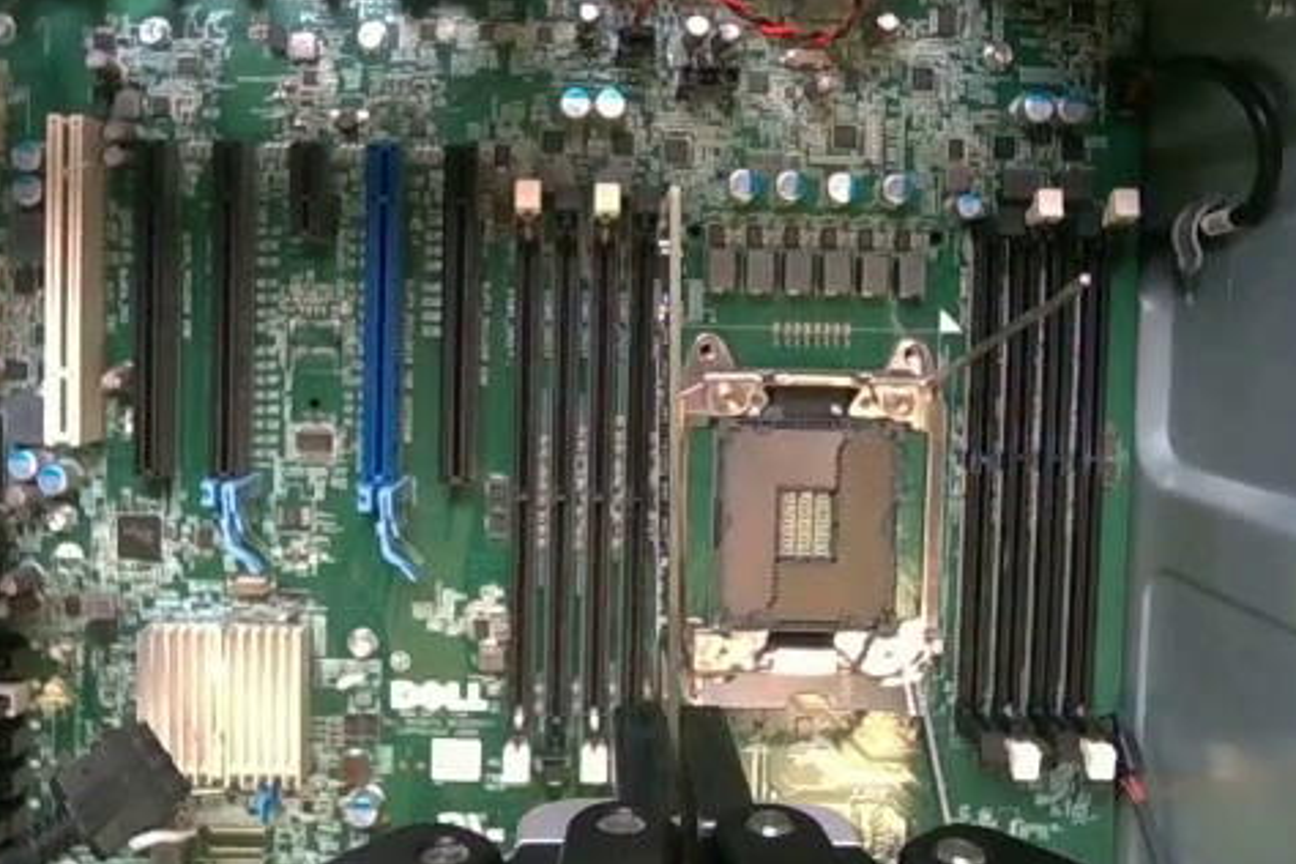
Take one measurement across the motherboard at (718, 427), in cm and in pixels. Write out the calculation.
Physical span ≈ 30.7 cm
Endpoints: (9, 483), (1129, 396)
Span in the image = √((1129 − 9)² + (483 − 396)²) = 1123 px
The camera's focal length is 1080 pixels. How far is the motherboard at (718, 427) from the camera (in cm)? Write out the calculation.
Depth = focal length × physical span ÷ span in the image = 1080 × 30.7 ÷ 1123 = 29.5 cm
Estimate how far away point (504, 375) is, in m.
0.295
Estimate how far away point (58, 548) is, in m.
0.293
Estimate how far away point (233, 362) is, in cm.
28.8
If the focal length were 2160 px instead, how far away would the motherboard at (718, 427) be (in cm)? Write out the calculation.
Depth = focal length × physical span ÷ span in the image = 2160 × 30.7 ÷ 1123 = 59.0 cm
